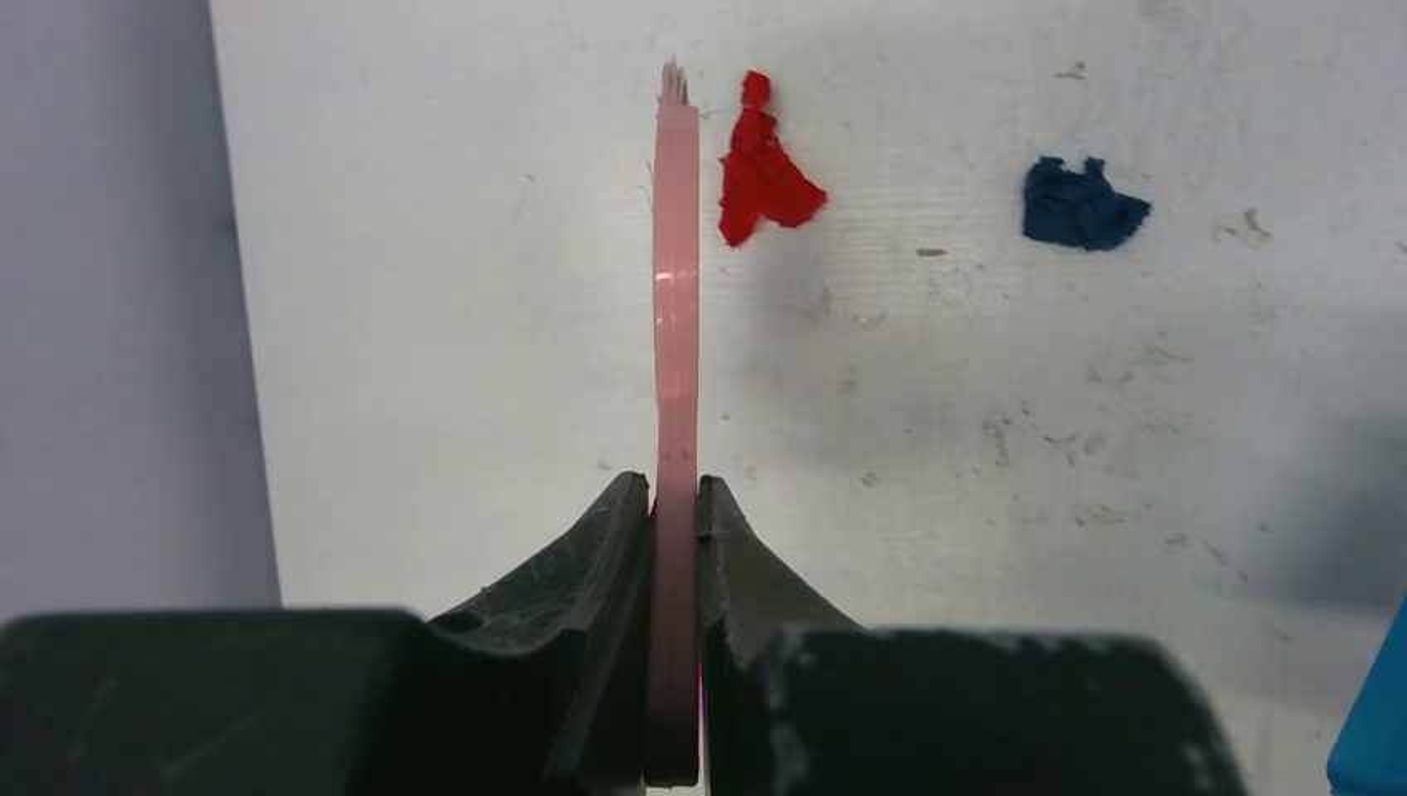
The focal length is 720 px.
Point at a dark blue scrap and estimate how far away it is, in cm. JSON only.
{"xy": [1082, 216], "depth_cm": 29.3}
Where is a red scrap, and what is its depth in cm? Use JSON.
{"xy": [769, 191], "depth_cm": 33.5}
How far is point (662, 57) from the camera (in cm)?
34.6
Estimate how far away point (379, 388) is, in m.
0.415
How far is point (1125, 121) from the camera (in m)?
0.299
